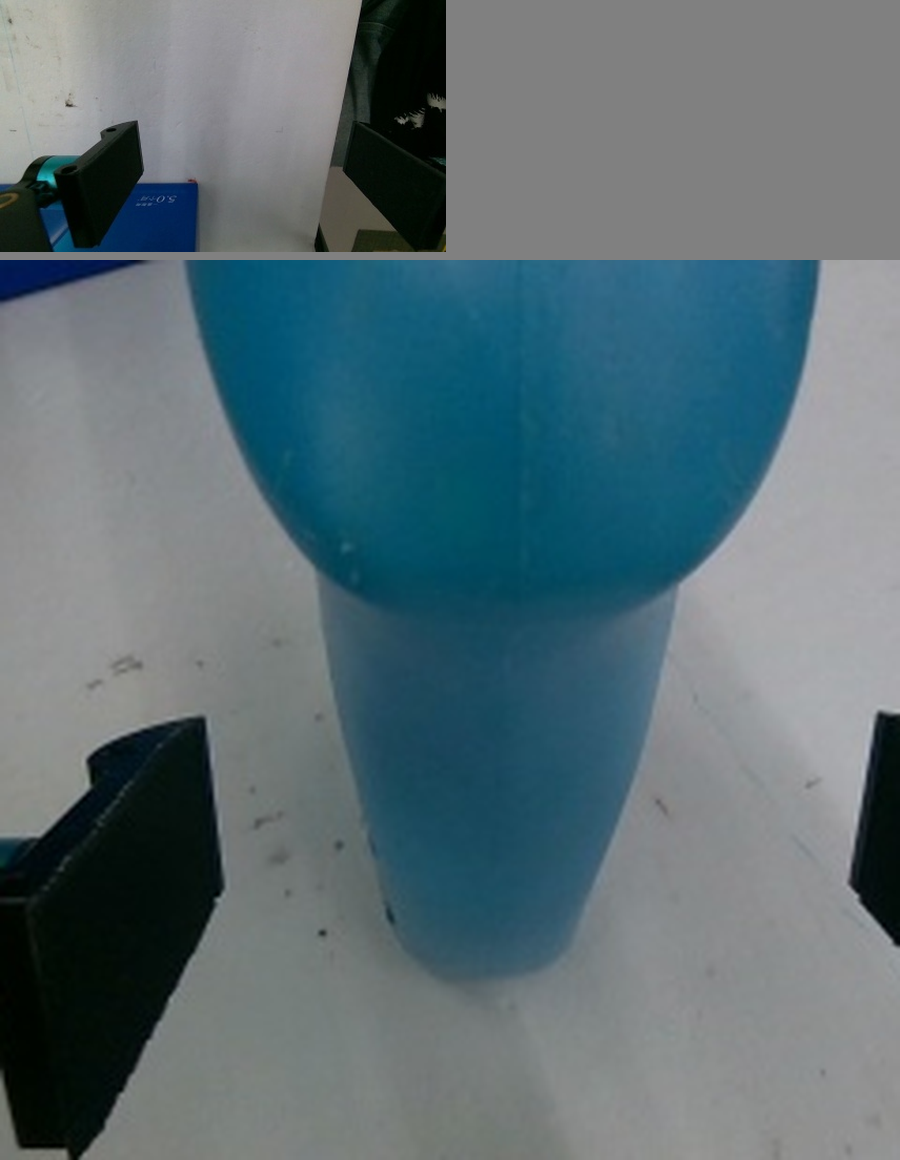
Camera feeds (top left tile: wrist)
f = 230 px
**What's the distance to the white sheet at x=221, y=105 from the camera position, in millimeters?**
Around 216 mm.

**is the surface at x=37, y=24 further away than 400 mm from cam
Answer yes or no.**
No.

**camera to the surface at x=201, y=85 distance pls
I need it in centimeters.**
That's 20.9 cm.

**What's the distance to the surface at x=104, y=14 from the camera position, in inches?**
It's about 7.3 in away.

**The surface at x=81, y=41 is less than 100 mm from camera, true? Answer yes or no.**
No.

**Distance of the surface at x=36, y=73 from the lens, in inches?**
I'd estimate 7.7 in.

